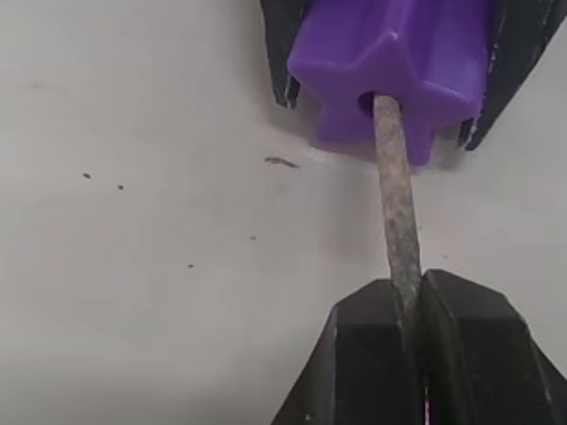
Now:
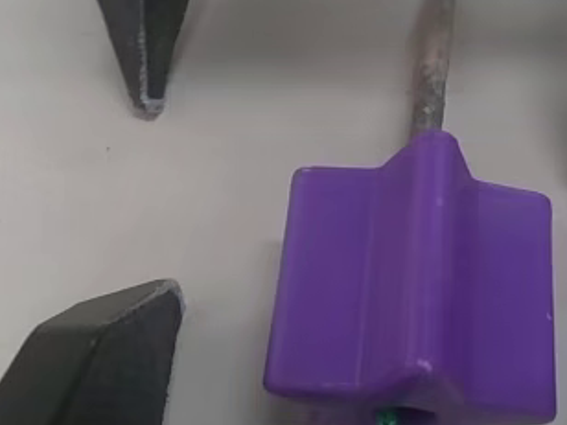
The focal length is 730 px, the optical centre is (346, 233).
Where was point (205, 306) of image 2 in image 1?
[243, 37]
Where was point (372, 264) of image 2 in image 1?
[370, 6]
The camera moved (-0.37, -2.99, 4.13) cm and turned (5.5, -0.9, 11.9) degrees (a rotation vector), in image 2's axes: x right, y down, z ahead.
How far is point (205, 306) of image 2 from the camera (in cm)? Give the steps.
In image 1: (243, 37)
Lens distortion: small
Without the rotation = (243, 37) rotated by (-5.5, 0.9, -11.9) degrees = (226, 134)
Shift in y = 134 - 306 = -172 px
Pixels from centre = 134 - 233 = -99 px
Depth = (focal length * move down - pixels from centre * move ahead) / shift = (730 * (-2.99) - (-99) * 4.13) / (-172) = (-2182.7 - (-408.87)) / (-172) = -1773.83 / (-172) = 10.3 cm
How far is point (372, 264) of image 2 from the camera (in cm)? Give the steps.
In image 1: (370, 6)
Lens distortion: small
Without the rotation = (370, 6) rotated by (-5.5, 0.9, -11.9) degrees = (342, 79)
Shift in y = 79 - 264 = -185 px
Pixels from centre = 79 - 233 = -154 px
Depth = (focal length * move down - pixels from centre * move ahead) / shift = (730 * (-2.99) - (-154) * 4.13) / (-185) = (-2182.7 - (-636.02)) / (-185) = -1546.68 / (-185) = 8.4 cm
